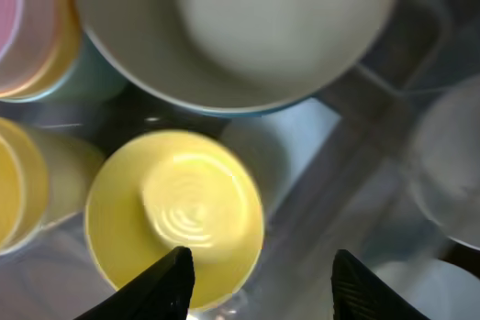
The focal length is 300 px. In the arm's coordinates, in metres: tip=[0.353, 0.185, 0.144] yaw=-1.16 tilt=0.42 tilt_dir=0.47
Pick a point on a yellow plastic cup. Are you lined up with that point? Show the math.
Yellow plastic cup: pixel (66, 46)
Where the gripper would land: (263, 213)
Gap right in the image ≈ -0.096 m
Gap up in the image ≈ 0.092 m
Image right, in the arm's axes = (cos(yaw), sin(yaw)) = (cos(-1.16), sin(-1.16)) = (0.399, -0.917)
Image up, in the arm's axes = (-sin(yaw), cos(yaw)) = (0.917, 0.399)
Move = gap right × image right + gap up × image up = -0.096 × (0.399, -0.917) + 0.092 × (0.917, 0.399) = (0.046, 0.125) m
Goal = tip + move = (0.353, 0.185) + (0.046, 0.125) = (0.399, 0.310) m
Length of the move = √(0.046² + 0.125²) = 0.133 m
Lined up (within 0.02 m)? 0.133 ≥ 0.02, so no
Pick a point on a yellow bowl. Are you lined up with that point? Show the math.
Yellow bowl: pixel (173, 178)
Where the gripper would land: (263, 213)
Gap right in the image ≈ -0.067 m
Gap up in the image ≈ 0.023 m
Image right, in the arm's axes = (cos(yaw), sin(yaw)) = (cos(-1.16), sin(-1.16)) = (0.399, -0.917)
Image up, in the arm's axes = (-sin(yaw), cos(yaw)) = (0.917, 0.399)
Move = gap right × image right + gap up × image up = -0.067 × (0.399, -0.917) + 0.023 × (0.917, 0.399) = (-0.006, 0.071) m
Goal = tip + move = (0.353, 0.185) + (-0.006, 0.071) = (0.347, 0.256) m
Length of the move = √((-0.006)² + 0.071²) = 0.071 m
Lined up (within 0.02 m)? 0.071 ≥ 0.02, so no
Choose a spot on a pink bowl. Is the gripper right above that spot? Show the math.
Pink bowl: pixel (11, 24)
Where the gripper would land: (263, 213)
Gap right in the image ≈ -0.101 m
Gap up in the image ≈ 0.091 m
Image right, in the arm's axes = (cos(yaw), sin(yaw)) = (cos(-1.16), sin(-1.16)) = (0.399, -0.917)
Image up, in the arm's axes = (-sin(yaw), cos(yaw)) = (0.917, 0.399)
Move = gap right × image right + gap up × image up = -0.101 × (0.399, -0.917) + 0.091 × (0.917, 0.399) = (0.043, 0.129) m
Goal = tip + move = (0.353, 0.185) + (0.043, 0.129) = (0.396, 0.314) m
Length of the move = √(0.043² + 0.129²) = 0.136 m
Lined up (within 0.02 m)? 0.136 ≥ 0.02, so no
